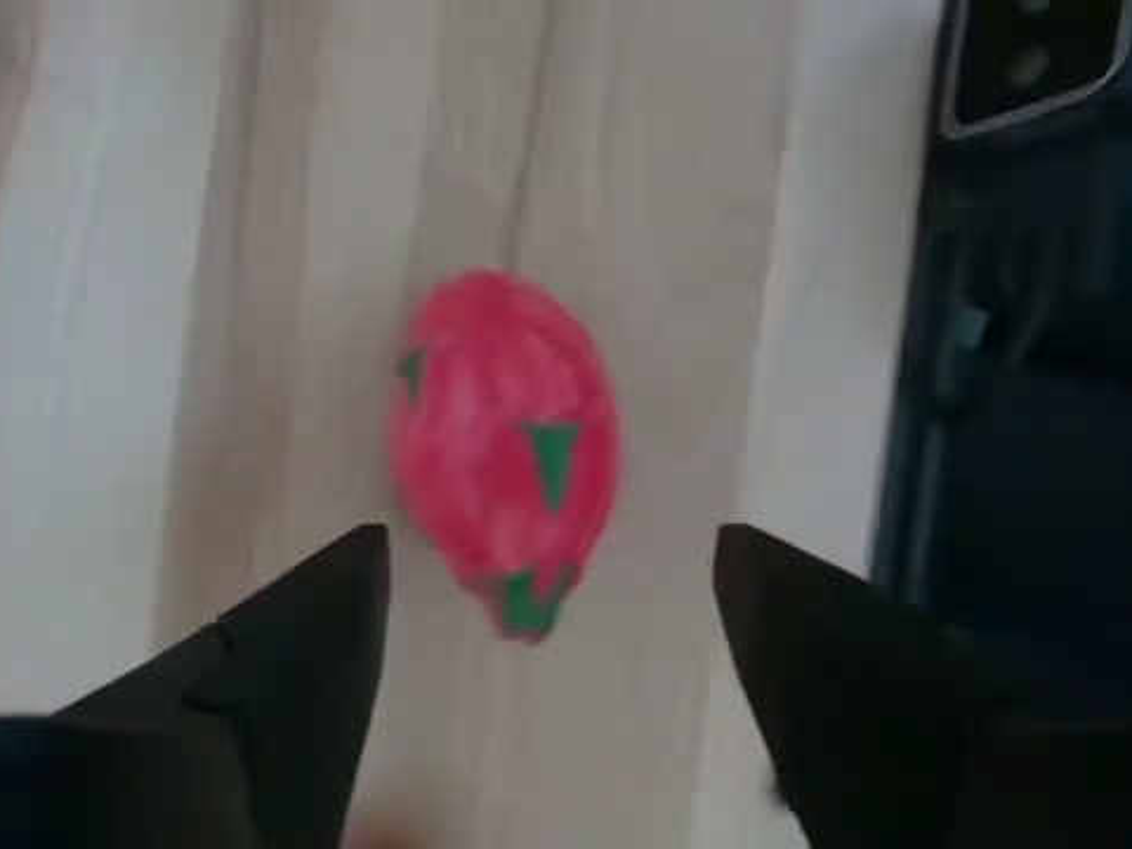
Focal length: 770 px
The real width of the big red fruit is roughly 45 millimetres.
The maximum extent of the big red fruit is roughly 64 millimetres.
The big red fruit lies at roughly 141 millimetres from the camera.
